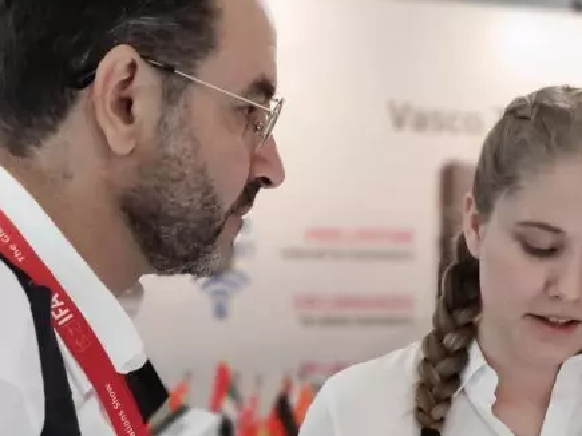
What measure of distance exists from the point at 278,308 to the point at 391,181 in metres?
0.49

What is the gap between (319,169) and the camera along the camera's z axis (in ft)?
7.85

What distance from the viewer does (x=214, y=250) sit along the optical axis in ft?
3.15

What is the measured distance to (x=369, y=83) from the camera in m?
2.79

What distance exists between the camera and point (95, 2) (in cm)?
83

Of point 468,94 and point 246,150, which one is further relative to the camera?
point 468,94

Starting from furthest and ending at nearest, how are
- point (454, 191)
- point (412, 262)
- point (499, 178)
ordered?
point (412, 262)
point (454, 191)
point (499, 178)

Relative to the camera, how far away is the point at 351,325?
2.29 metres

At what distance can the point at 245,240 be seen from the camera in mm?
2702

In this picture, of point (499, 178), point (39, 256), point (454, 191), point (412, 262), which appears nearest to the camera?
point (39, 256)

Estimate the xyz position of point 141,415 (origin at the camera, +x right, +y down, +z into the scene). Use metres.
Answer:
(-0.13, 0.17, 0.86)

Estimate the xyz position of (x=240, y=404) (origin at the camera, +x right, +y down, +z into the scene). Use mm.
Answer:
(-102, 374, 2032)

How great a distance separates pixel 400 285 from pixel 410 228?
9.9 inches

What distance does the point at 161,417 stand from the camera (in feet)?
4.75

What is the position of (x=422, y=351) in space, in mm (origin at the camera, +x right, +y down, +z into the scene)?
(148, 150, 1143)

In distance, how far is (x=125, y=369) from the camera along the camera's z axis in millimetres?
848

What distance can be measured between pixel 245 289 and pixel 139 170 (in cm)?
183

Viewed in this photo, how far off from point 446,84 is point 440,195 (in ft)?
1.59

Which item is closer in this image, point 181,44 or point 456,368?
point 181,44

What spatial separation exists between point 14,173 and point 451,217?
100 cm

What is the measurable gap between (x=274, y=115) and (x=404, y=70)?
202 cm

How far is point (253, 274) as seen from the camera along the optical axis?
271 centimetres

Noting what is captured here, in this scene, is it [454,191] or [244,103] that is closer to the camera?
[244,103]
